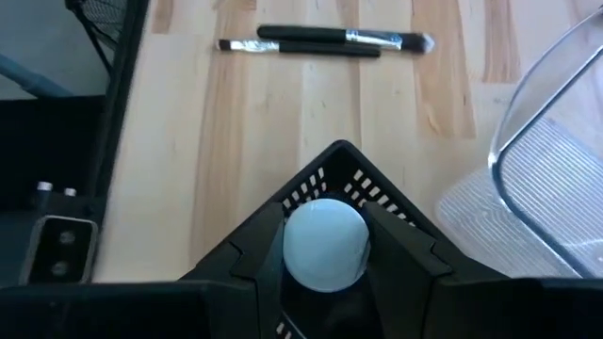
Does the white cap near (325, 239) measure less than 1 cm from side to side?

Nope.

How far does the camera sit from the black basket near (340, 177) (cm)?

19.9 cm.

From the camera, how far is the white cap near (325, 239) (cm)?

8.9 cm.

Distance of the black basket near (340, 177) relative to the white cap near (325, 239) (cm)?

11.3 cm.

